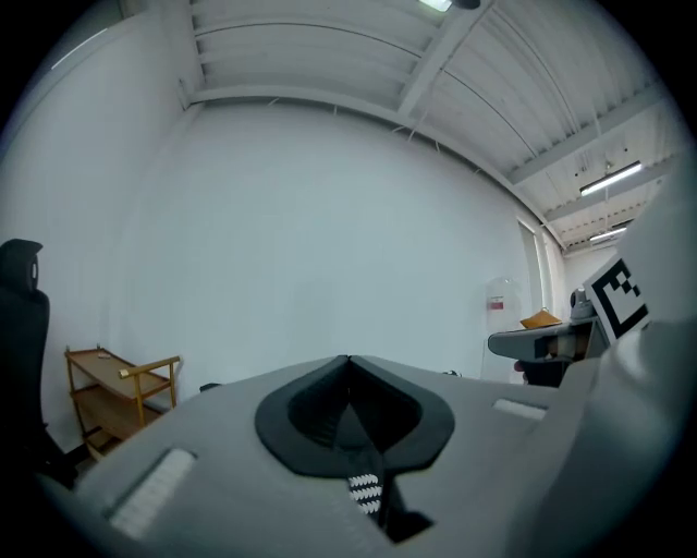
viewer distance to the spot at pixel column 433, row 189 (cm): 105.4
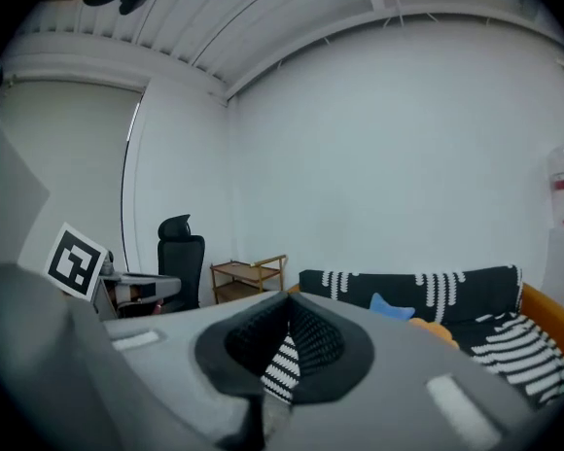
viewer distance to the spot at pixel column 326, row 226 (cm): 101.4
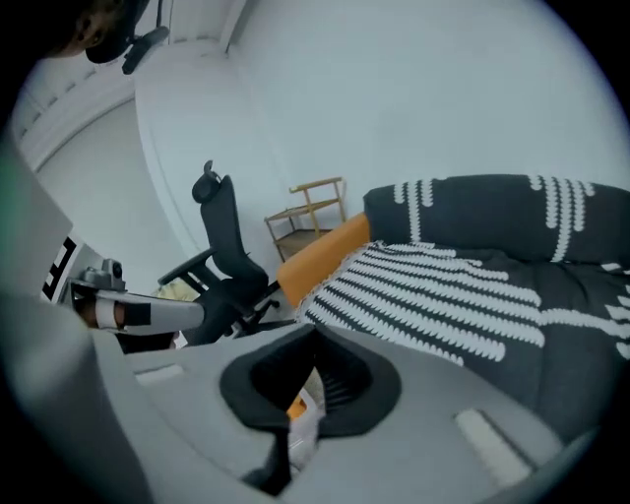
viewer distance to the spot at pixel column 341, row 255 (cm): 66.4
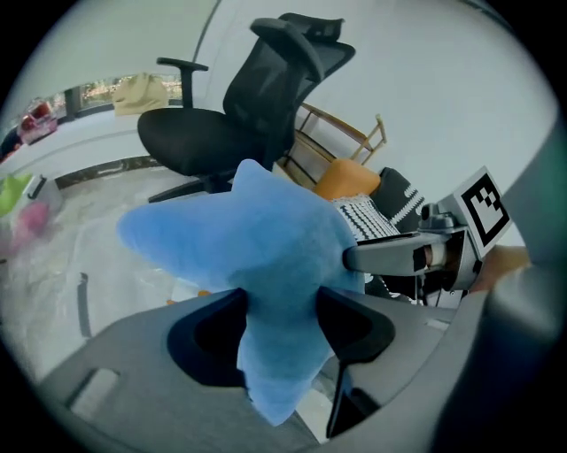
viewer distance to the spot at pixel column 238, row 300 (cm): 7.2
